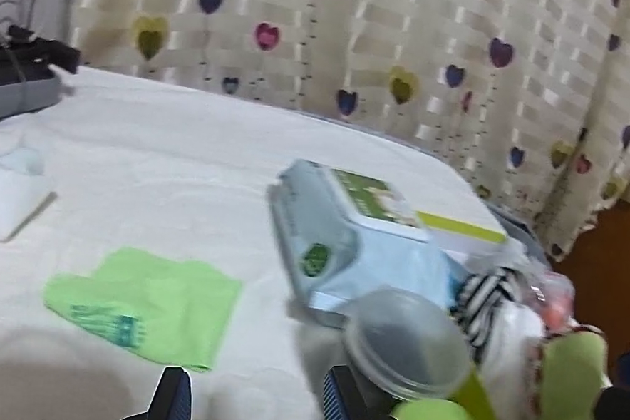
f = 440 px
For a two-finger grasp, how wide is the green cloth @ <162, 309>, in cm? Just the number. 9.4
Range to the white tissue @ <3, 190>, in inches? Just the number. 9.8
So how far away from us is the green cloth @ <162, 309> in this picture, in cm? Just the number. 25.2
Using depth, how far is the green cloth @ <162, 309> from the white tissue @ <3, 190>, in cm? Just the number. 13.1
